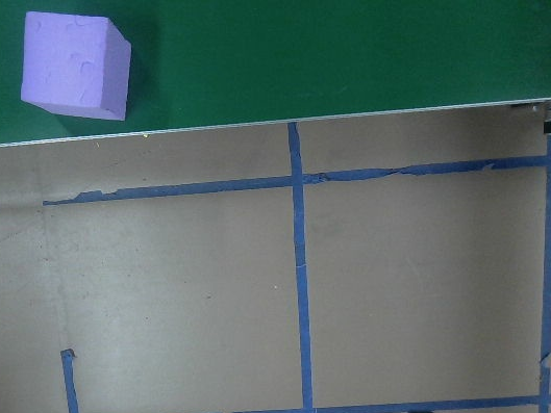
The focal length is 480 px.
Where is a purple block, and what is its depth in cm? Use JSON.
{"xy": [76, 65], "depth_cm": 33.1}
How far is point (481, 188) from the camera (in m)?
0.461
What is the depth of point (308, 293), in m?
0.484
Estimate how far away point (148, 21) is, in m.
0.374
